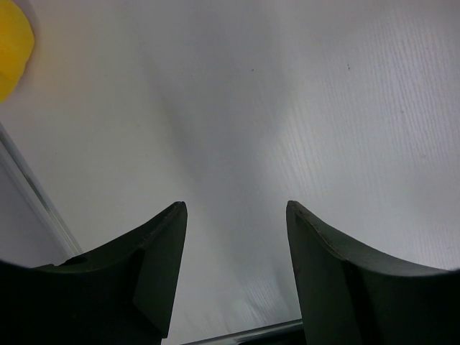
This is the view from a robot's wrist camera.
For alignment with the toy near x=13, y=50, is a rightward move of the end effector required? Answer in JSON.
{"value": false}
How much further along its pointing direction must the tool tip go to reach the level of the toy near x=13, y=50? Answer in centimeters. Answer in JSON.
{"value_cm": 15.2}
